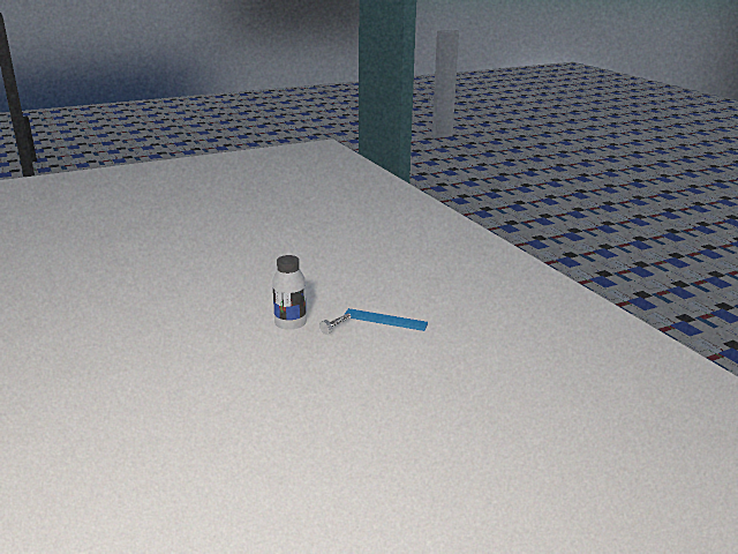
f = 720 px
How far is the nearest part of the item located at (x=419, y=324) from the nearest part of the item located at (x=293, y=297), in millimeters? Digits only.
54
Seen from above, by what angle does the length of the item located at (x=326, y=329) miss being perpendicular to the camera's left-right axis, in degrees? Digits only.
43
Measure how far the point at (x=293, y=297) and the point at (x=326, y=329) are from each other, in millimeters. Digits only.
63
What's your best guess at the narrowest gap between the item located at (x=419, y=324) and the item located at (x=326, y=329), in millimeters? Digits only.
8
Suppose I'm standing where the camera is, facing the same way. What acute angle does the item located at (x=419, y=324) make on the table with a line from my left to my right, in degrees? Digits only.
18
